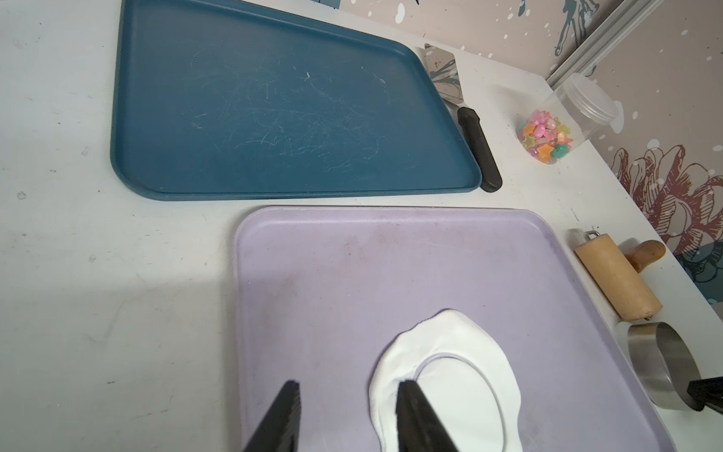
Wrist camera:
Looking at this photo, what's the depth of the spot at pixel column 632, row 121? The camera sees the spot at pixel column 632, row 121 at a depth of 618 mm.
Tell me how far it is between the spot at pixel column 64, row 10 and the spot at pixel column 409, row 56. Straight-line distance, the spot at pixel column 64, row 10 to the spot at pixel column 409, row 56: 414 mm.
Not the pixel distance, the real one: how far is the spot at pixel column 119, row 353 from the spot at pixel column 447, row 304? The direct distance between the spot at pixel column 119, row 353 and the spot at pixel column 447, row 304 works out to 242 mm.
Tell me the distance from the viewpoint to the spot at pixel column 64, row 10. Relative to the camera, the spot at pixel column 64, row 10 sits at a depth of 255 mm.
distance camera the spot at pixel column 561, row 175 From the viewpoint of this photo, the spot at pixel column 561, row 175 is 495 mm away.
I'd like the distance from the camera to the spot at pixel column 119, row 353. The range from the camera to the spot at pixel column 119, row 353 is 159 mm.
